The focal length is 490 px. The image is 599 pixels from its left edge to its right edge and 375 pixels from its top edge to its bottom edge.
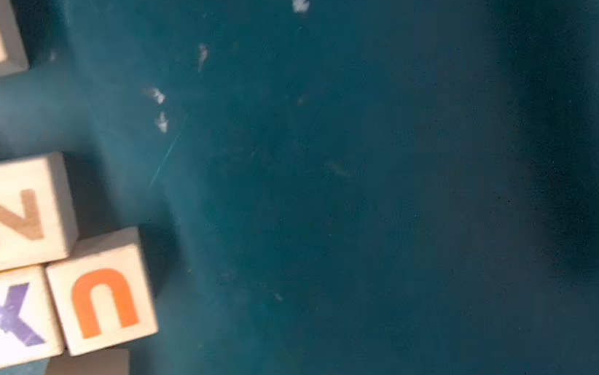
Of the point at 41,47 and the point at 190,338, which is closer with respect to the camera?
the point at 41,47

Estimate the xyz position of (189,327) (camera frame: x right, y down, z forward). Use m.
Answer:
(-0.043, 0.051, 0.183)

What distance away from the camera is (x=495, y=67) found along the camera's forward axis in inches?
8.58

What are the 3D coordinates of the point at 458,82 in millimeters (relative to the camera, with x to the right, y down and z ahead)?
(58, -35, 213)

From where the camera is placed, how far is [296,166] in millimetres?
193

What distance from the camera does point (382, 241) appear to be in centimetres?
20.8

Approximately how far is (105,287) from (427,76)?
0.463 feet

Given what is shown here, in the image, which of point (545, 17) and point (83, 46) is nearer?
point (83, 46)

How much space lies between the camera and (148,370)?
179 mm

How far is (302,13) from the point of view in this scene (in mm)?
190

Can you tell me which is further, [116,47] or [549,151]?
[549,151]

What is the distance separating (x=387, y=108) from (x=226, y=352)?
0.353ft

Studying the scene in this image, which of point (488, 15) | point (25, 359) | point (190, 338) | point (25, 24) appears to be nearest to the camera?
point (25, 359)

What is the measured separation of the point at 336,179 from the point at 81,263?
10.2cm

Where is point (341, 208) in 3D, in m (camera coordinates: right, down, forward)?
(0.015, 0.009, 0.201)

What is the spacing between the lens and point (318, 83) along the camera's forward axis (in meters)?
0.19

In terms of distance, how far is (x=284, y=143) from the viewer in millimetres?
191

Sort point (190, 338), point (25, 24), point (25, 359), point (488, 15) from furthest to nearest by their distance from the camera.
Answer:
point (488, 15) → point (190, 338) → point (25, 24) → point (25, 359)

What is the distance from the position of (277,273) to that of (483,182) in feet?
0.30

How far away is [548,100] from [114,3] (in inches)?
6.75

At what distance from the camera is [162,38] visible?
173 mm

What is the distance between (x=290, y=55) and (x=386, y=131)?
47 millimetres

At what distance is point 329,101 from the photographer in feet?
0.64
